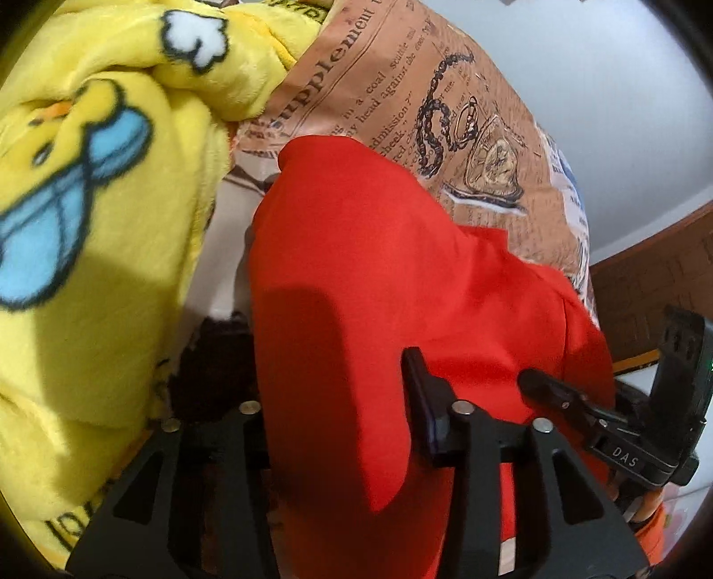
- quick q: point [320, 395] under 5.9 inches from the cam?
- Yep
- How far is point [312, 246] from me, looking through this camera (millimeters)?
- 85 millimeters or so.
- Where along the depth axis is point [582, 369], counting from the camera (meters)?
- That's 0.142 meters.
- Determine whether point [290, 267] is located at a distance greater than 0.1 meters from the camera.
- Nope
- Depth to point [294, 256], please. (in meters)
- The depth is 0.083 meters.
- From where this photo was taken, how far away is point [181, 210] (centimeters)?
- The camera is 7.8 centimeters from point [181, 210].
